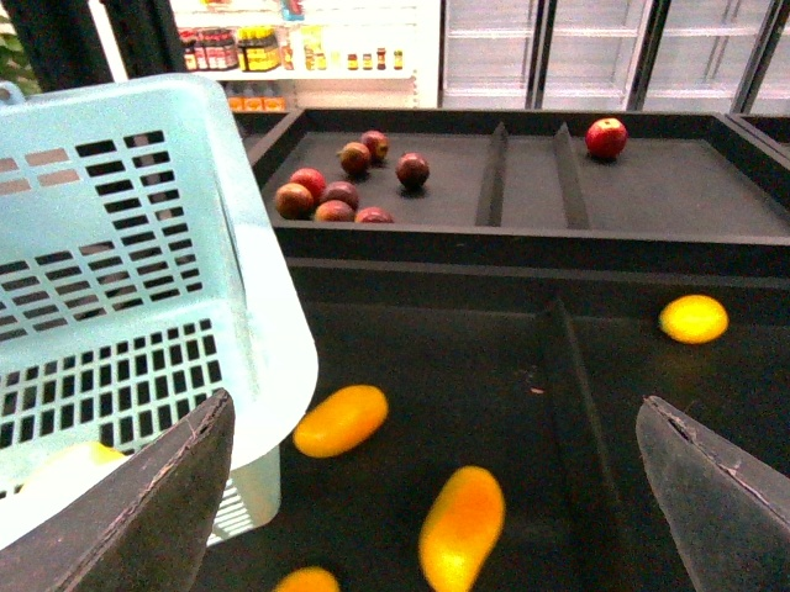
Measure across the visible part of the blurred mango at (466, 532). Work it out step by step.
Actual size ≈ 6.6 cm
Edge pixels: (429, 514), (494, 547)
Size in pixels = √((494 - 429)² + (547 - 514)²) = 73 px
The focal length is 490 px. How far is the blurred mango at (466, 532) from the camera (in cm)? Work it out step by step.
Distance from the camera = focal length · actual size / size in pixels = 490 · 6.6 / 73 = 44.3 cm
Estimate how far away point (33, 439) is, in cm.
35.9
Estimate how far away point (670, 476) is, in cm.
9.0
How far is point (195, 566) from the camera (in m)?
0.086
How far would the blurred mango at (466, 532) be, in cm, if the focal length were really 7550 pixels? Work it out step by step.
Distance from the camera = focal length · actual size / size in pixels = 7550 · 6.6 / 73 = 682.6 cm
